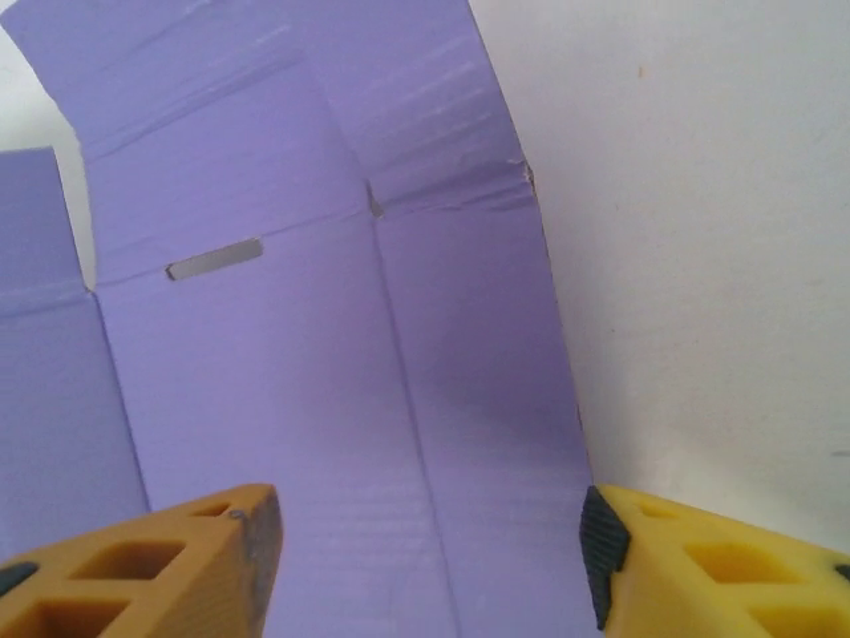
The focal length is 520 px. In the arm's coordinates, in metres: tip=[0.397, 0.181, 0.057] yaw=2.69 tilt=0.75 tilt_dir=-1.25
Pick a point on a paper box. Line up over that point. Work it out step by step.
Paper box: pixel (367, 359)
Going straight down, the gripper lands at: (517, 472)
Error right in the picture ≈ -0.046 m
Error up in the picture ≈ 0.026 m
Picture right, in the arm's axes = (cos(yaw), sin(yaw)) = (cos(2.69), sin(2.69)) = (-0.900, 0.436)
Picture up, in the arm's axes = (-sin(yaw), cos(yaw)) = (-0.436, -0.900)
Move = error right × picture right + error up × picture up = -0.046 × (-0.900, 0.436) + 0.026 × (-0.436, -0.900) = (0.030, -0.043) m
Goal = tip + move = (0.397, 0.181) + (0.030, -0.043) = (0.427, 0.138) m
Distance to move = √(0.030² + (-0.043)²) = 0.052 m
Already lined up (within 0.02 m)? 0.052 ≥ 0.02, so no
